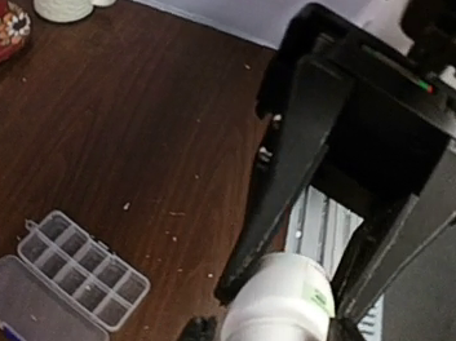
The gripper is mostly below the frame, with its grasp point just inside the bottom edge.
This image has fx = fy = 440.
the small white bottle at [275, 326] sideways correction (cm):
0.1 to the right
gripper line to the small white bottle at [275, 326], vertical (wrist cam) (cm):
0.7 up
